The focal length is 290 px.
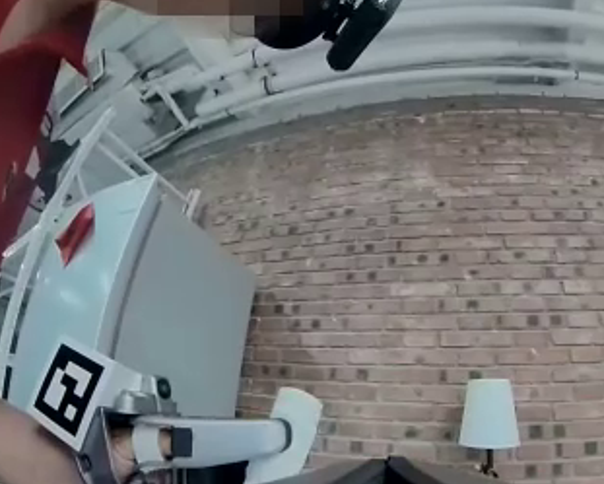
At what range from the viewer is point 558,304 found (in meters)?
0.695

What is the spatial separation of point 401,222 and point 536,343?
67.0 cm

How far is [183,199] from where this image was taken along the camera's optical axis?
1625 mm

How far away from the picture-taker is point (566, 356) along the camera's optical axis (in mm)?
602

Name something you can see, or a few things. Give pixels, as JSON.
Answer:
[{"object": "bottle", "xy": [292, 422]}]

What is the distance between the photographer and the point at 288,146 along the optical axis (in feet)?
5.541

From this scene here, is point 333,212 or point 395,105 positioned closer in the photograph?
point 333,212

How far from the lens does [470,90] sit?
140.1cm

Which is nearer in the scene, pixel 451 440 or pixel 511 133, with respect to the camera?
pixel 451 440

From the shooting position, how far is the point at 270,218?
143.4 centimetres

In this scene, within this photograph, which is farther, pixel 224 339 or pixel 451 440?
pixel 224 339

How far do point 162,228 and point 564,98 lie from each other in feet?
6.116

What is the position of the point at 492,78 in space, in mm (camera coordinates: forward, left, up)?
(1352, -940, 956)

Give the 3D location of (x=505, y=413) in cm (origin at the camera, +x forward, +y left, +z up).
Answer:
(50.0, -47.5, -39.6)

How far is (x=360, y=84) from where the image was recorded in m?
1.448

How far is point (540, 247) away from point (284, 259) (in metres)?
1.004

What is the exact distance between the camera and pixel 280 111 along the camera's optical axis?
1919mm

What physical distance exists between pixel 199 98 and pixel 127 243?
151.2cm
